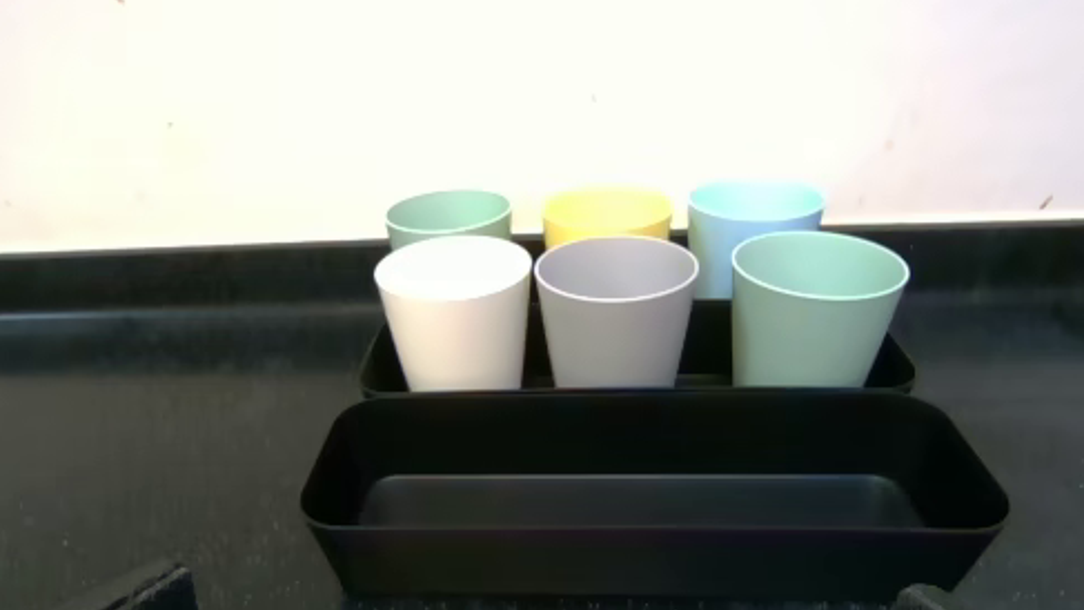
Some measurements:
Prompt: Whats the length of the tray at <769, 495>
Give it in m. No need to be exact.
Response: Roughly 0.27 m

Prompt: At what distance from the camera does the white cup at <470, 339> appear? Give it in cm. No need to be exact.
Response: Roughly 34 cm

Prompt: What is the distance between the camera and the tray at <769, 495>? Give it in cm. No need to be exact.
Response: Roughly 33 cm

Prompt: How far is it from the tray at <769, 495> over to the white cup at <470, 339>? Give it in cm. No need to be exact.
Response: Roughly 15 cm

